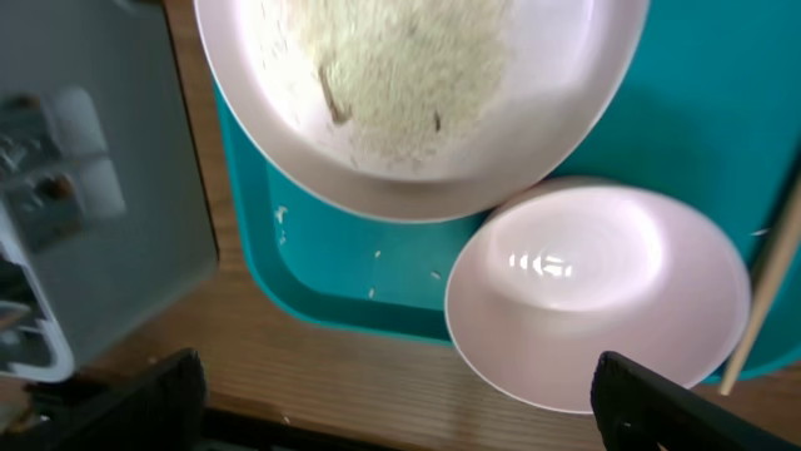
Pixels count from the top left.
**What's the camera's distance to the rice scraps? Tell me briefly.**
18.8 cm, roughly.

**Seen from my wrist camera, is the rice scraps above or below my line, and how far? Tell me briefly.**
6.1 cm up.

